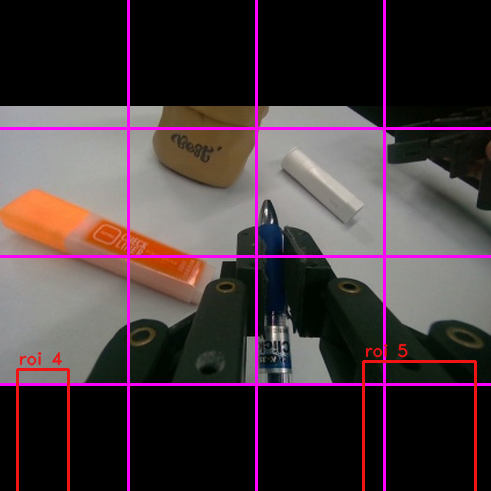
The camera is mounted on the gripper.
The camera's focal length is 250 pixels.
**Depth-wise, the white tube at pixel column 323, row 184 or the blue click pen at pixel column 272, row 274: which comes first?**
The blue click pen.

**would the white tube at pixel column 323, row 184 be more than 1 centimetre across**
Yep.

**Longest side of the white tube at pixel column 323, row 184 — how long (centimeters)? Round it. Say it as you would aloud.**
Nine centimetres.

